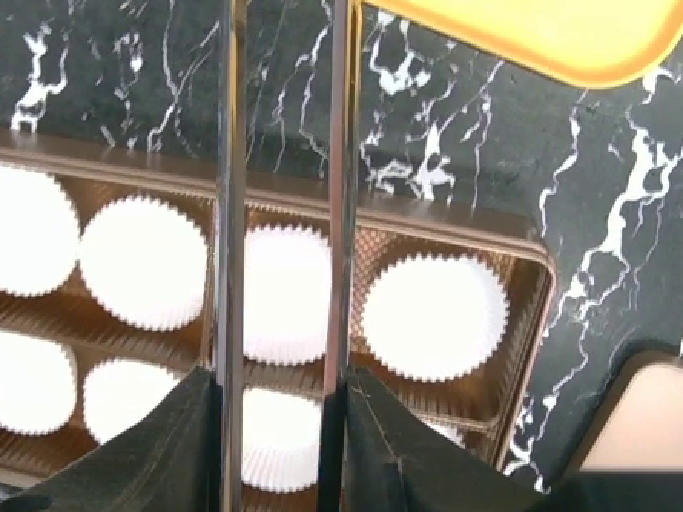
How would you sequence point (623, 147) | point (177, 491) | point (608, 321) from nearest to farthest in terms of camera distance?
point (177, 491), point (623, 147), point (608, 321)

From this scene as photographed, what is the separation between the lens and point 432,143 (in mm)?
346

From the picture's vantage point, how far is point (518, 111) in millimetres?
337

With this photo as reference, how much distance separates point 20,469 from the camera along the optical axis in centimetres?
38.4

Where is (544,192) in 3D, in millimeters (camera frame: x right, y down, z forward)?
(102, -32, 348)

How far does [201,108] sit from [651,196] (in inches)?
9.16

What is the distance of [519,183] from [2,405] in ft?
1.07

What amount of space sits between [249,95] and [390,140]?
77mm

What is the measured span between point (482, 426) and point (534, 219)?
10.9 centimetres

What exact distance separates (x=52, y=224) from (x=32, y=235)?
0.01 metres

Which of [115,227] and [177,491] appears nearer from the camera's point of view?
[177,491]

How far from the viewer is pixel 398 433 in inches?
3.93

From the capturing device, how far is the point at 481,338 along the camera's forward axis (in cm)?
34.4

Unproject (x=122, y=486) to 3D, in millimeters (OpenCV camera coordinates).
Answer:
(-27, 28, 77)

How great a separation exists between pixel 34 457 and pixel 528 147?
0.34 meters

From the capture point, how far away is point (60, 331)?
0.36 m

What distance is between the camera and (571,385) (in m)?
0.38

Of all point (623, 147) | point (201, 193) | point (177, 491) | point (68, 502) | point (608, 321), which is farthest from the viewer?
point (608, 321)

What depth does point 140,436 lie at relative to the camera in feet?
0.32

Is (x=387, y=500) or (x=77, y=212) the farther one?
(x=77, y=212)

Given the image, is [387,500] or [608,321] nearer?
[387,500]

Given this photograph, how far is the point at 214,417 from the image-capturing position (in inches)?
5.00

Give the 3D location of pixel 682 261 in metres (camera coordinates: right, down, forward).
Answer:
(0.173, 0.003, 0.352)
